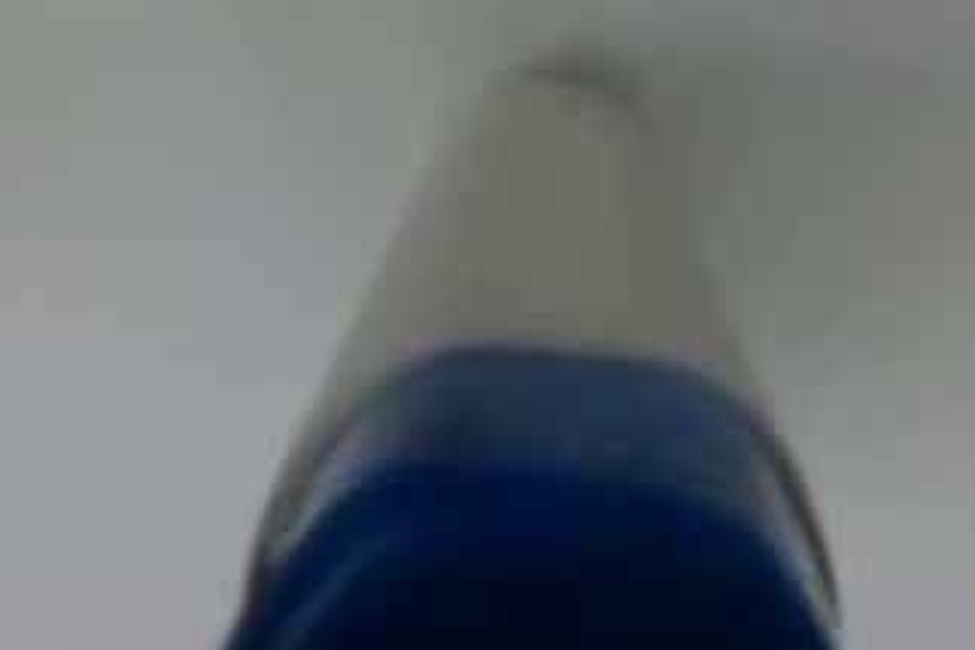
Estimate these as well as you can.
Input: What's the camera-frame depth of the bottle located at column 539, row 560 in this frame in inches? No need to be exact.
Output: 3 inches
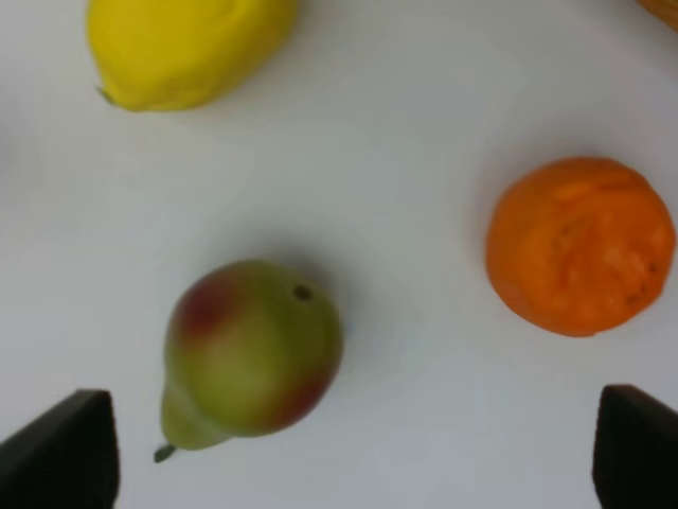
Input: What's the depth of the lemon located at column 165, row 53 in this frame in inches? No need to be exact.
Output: 9 inches
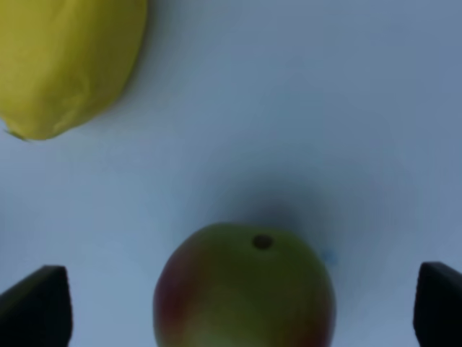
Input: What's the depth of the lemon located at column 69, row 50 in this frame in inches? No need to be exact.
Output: 6 inches
